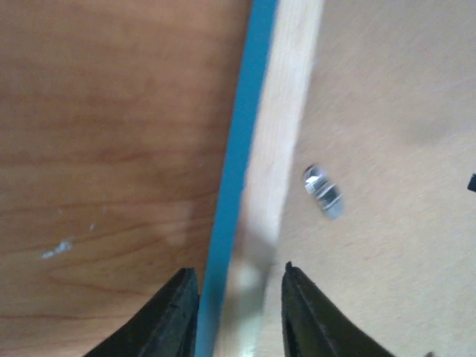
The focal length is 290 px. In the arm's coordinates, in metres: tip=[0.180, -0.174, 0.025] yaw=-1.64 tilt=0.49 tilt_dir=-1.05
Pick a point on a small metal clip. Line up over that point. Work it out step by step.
Small metal clip: pixel (317, 185)
Going straight down, the gripper lands at: (239, 285)
Offset right in the picture ≈ 0.036 m
Offset up in the picture ≈ 0.029 m
Picture right, in the arm's axes = (cos(yaw), sin(yaw)) = (cos(-1.64), sin(-1.64)) = (-0.069, -0.998)
Picture up, in the arm's axes = (-sin(yaw), cos(yaw)) = (0.998, -0.069)
Move = offset right × picture right + offset up × picture up = 0.036 × (-0.069, -0.998) + 0.029 × (0.998, -0.069) = (0.026, -0.038) m
Goal = tip + move = (0.180, -0.174) + (0.026, -0.038) = (0.206, -0.212) m
Distance to move = √(0.026² + (-0.038)²) = 0.046 m
Lined up before moving (within 0.02 m)? 0.046 ≥ 0.02, so no
